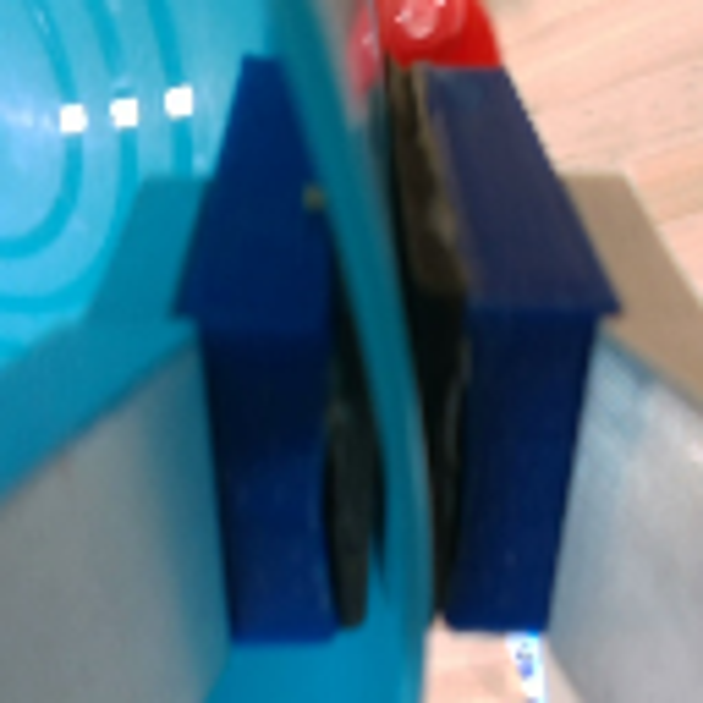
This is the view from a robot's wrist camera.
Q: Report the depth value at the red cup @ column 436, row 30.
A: 35.4 cm
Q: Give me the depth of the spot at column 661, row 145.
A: 38.4 cm
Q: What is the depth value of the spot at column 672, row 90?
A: 37.1 cm
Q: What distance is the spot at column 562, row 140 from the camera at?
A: 38.7 cm
